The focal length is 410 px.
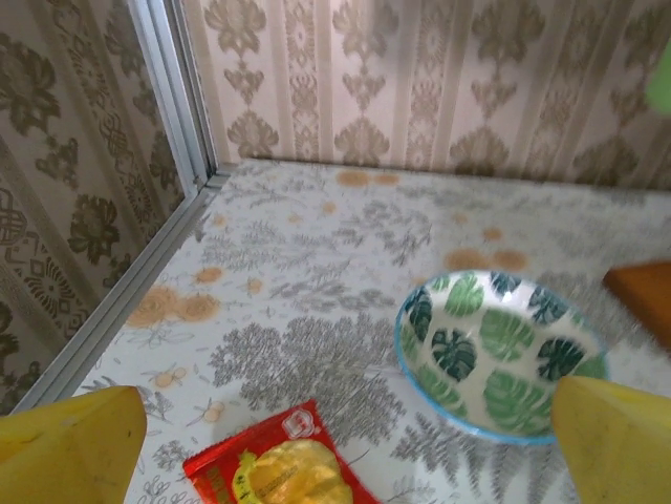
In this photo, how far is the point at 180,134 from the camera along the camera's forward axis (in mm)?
500

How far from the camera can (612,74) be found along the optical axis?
407 millimetres

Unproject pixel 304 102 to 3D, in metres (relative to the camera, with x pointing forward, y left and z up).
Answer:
(0.484, 0.041, 0.178)

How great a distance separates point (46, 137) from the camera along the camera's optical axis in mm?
332

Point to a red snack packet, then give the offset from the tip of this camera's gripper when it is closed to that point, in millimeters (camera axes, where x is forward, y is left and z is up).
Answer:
(278,473), offset (130, 35, -87)

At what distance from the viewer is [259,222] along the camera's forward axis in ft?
1.405

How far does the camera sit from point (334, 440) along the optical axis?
0.256 m

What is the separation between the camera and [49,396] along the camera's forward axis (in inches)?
12.21

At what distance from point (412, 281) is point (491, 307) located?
0.082 meters

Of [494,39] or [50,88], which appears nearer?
[50,88]

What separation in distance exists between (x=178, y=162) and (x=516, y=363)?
451 mm

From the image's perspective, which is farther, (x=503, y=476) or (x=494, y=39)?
(x=494, y=39)

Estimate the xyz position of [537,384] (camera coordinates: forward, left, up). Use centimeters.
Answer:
(26.7, -13.0, -8.7)

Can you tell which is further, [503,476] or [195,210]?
[195,210]

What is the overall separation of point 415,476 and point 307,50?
1.367 feet

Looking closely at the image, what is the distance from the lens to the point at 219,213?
0.440 meters

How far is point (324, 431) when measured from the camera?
0.807 feet

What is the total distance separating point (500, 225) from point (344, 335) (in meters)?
0.213
